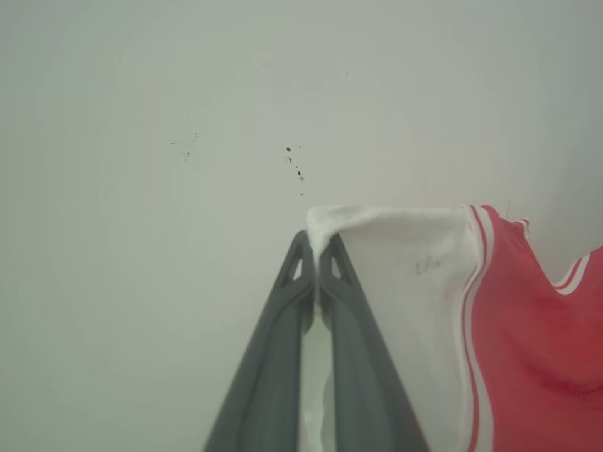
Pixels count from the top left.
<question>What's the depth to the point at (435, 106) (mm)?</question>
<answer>About 387 millimeters.</answer>
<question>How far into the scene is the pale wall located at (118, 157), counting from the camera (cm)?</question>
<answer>About 33.9 centimeters.</answer>
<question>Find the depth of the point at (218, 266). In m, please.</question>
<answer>About 0.360 meters.</answer>
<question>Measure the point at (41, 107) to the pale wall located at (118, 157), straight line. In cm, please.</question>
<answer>About 8.8 centimeters.</answer>
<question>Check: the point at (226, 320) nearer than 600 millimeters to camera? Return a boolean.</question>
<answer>True</answer>
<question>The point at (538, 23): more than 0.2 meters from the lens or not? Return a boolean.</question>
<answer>True</answer>
